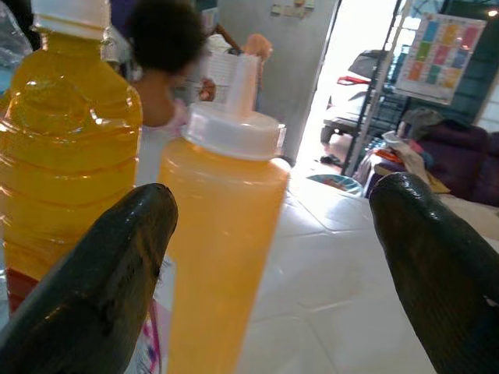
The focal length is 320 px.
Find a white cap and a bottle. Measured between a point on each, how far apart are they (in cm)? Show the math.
White cap: at (228, 128), depth ≈ 11.6 cm
Bottle: at (70, 130), depth ≈ 13.0 cm
Gap in the image plane ≈ 6.6 cm
Depth gap = 13.0 − 11.6 = 1.4 cm
Total distance = √(gap in the image plane² + depth gap²) = √(6.6² + 1.4²) = 6.7 cm
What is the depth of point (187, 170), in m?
0.115
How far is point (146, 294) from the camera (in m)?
0.077
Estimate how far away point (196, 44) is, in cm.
86.7
